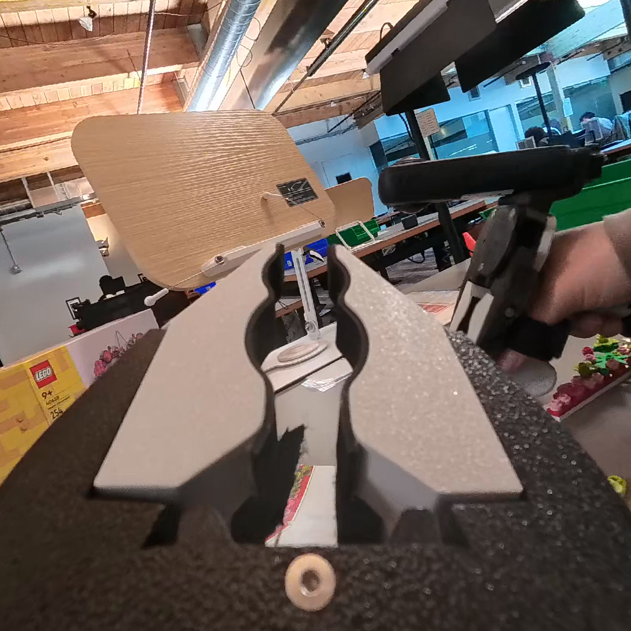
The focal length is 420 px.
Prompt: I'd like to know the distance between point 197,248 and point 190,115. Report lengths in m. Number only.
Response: 0.216

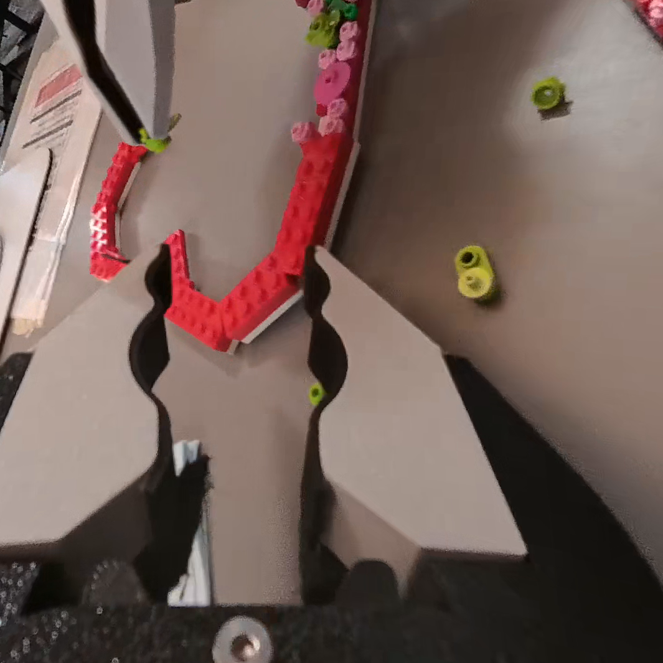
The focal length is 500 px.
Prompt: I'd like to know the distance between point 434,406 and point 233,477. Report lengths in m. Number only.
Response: 0.105

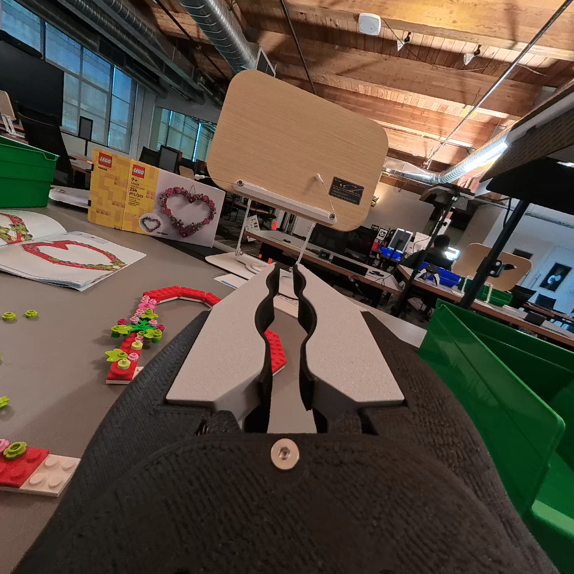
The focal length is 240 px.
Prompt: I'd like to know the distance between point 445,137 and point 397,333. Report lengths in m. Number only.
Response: 5.754

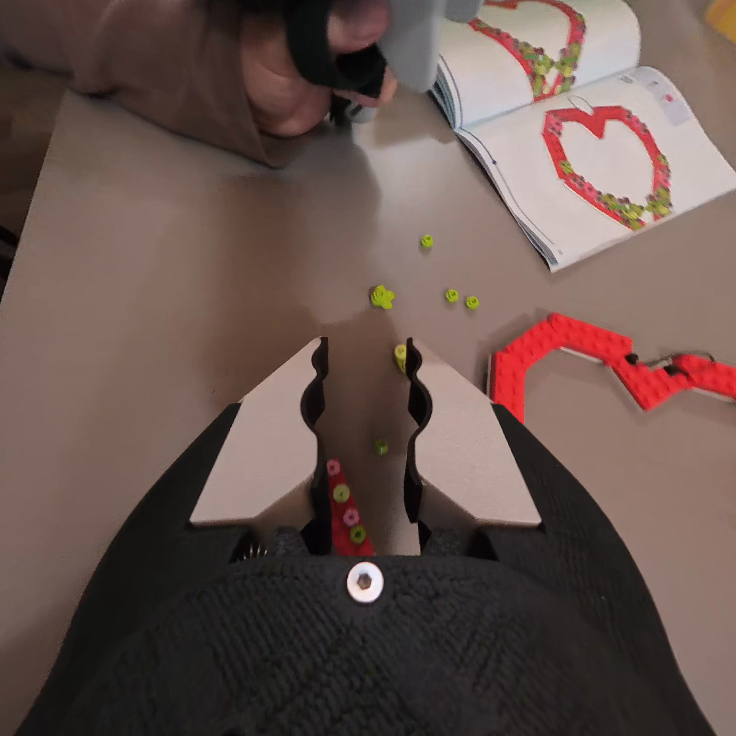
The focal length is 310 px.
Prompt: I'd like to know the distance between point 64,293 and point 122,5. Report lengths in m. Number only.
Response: 0.152

